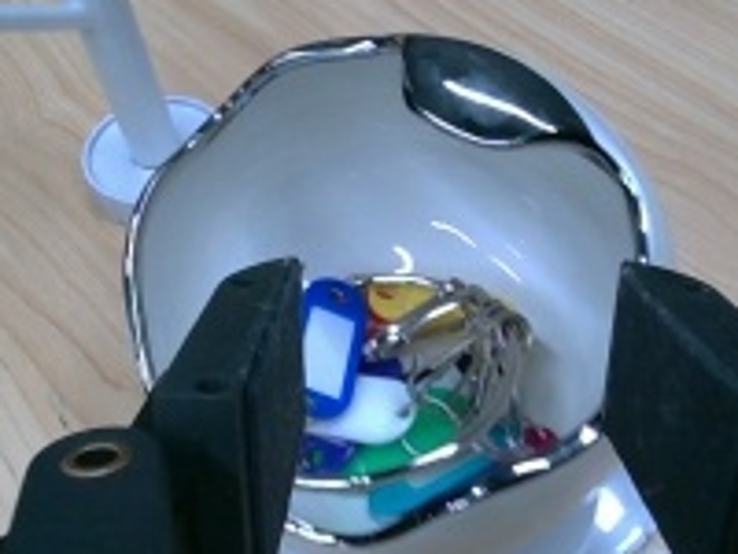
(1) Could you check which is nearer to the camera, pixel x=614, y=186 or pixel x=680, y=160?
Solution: pixel x=614, y=186
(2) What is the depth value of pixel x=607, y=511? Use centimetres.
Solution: 22.5 centimeters
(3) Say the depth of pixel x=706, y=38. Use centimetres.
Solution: 34.9 centimeters
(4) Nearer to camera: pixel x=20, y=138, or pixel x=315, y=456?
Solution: pixel x=315, y=456
